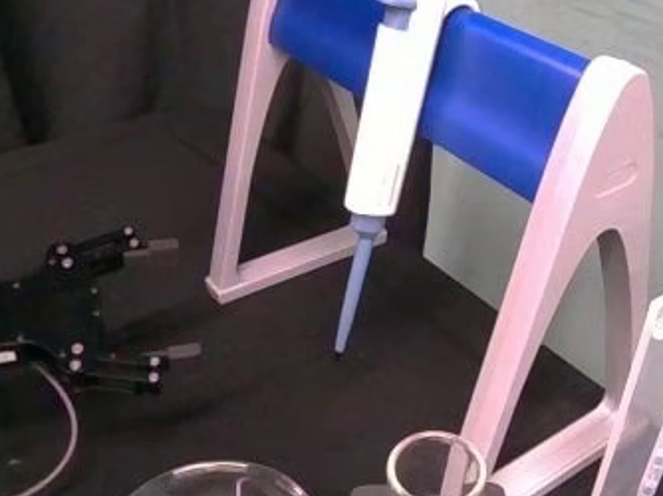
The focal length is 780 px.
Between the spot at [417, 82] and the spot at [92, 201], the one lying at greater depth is the spot at [92, 201].
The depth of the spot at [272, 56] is 22 inches.
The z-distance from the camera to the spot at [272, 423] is 21 inches.
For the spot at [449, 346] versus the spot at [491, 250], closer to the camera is the spot at [449, 346].
